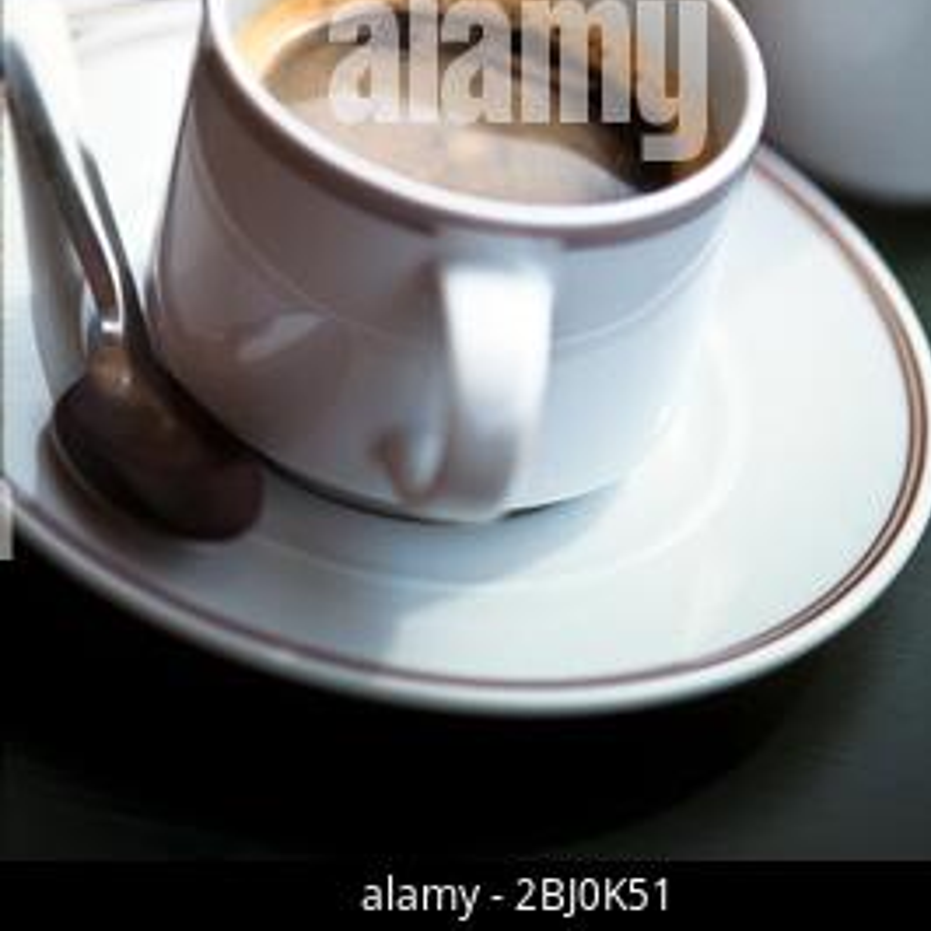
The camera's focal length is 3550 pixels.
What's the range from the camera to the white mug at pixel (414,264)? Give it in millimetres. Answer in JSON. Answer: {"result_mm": 484}
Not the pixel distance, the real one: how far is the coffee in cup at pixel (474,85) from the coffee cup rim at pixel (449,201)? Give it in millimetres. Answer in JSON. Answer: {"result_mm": 63}
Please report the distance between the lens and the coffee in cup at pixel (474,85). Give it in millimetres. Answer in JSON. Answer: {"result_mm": 541}
